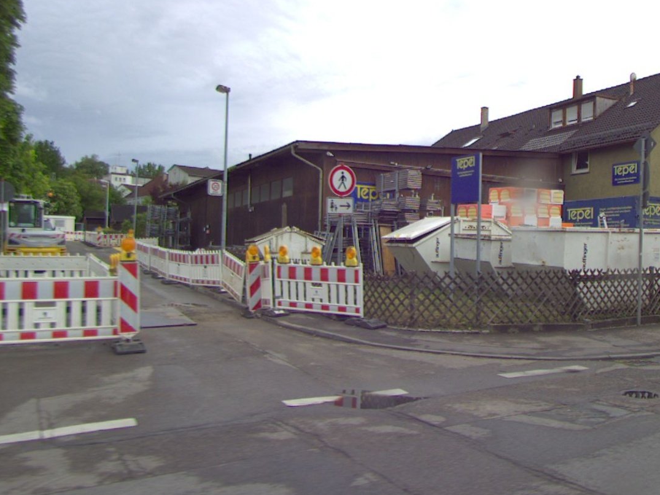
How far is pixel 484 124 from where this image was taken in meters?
44.2

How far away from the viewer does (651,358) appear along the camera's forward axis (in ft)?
26.8

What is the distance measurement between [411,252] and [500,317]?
6.15 meters

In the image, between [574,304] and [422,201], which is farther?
[422,201]

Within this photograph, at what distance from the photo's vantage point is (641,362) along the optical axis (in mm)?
8078

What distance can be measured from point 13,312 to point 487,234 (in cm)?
1088

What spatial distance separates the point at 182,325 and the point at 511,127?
1240 inches

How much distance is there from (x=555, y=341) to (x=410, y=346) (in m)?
2.43

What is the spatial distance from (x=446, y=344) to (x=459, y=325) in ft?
5.08

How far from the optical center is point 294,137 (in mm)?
23629

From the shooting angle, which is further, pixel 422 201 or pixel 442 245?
pixel 422 201

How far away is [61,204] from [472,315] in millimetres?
77344

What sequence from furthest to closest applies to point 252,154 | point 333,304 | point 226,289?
point 252,154
point 226,289
point 333,304

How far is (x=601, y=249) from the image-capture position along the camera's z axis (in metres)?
12.8

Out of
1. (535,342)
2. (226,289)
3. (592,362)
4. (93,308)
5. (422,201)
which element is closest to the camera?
(592,362)

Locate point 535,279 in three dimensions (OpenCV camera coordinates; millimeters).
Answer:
(4735, 709, 13528)

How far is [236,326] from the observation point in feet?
37.4

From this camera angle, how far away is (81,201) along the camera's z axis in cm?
8342

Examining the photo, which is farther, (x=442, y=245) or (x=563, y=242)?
(x=442, y=245)

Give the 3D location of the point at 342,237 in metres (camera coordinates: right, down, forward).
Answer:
(0.50, -0.36, 22.58)

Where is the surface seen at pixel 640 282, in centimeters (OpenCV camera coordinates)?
(720, 79, 1332)

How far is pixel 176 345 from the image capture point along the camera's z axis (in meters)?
9.55

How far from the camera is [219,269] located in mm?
16901
